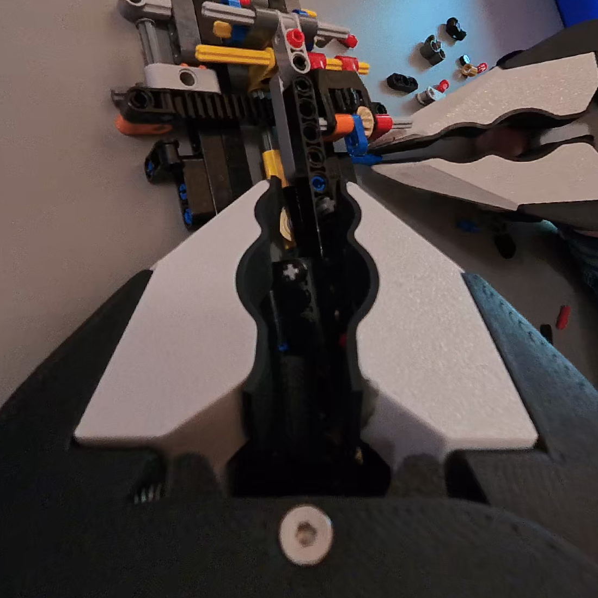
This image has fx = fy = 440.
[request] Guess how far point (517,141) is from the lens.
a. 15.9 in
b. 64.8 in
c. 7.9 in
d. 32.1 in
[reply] c
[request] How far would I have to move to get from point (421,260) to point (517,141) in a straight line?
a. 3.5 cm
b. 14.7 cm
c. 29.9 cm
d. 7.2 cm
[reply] b
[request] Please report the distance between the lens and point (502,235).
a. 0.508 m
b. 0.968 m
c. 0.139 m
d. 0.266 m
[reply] d
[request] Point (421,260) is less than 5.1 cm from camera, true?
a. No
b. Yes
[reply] a
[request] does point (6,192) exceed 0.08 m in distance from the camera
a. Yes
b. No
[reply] a
